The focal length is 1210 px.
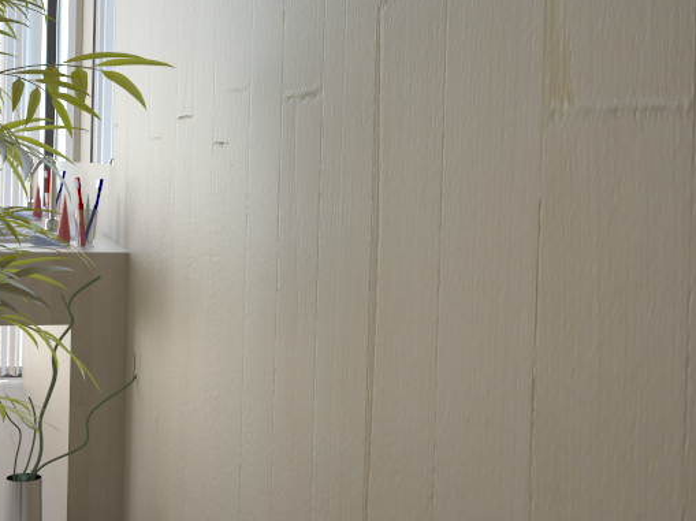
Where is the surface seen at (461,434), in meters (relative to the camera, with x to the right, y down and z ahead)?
(0.09, 0.14, 0.98)

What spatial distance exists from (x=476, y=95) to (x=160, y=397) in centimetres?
163

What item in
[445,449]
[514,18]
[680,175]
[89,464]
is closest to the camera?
[680,175]

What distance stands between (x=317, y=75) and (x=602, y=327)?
69cm

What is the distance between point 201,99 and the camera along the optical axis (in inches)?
81.1

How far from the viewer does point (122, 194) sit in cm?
308

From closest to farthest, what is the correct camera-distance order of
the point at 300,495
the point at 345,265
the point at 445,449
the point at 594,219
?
the point at 594,219 < the point at 445,449 < the point at 345,265 < the point at 300,495

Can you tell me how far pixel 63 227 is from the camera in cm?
310

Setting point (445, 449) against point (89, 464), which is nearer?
point (445, 449)

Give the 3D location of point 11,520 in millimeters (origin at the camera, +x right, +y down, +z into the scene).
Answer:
(-739, 568, 2685)

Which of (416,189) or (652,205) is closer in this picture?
(652,205)

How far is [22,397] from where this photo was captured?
5.01 meters

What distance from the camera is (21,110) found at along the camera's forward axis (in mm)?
5205

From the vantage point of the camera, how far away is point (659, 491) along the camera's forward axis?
71 cm

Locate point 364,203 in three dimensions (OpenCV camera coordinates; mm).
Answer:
(16, -58, 1219)

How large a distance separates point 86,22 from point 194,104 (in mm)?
2108

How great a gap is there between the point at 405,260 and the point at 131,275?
187 cm

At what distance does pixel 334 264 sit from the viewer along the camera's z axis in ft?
4.32

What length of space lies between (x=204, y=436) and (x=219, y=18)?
0.68 meters

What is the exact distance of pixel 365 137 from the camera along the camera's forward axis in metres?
1.21

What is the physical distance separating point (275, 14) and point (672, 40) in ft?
3.10

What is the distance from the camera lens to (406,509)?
1104 millimetres

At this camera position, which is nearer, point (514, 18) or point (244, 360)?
point (514, 18)
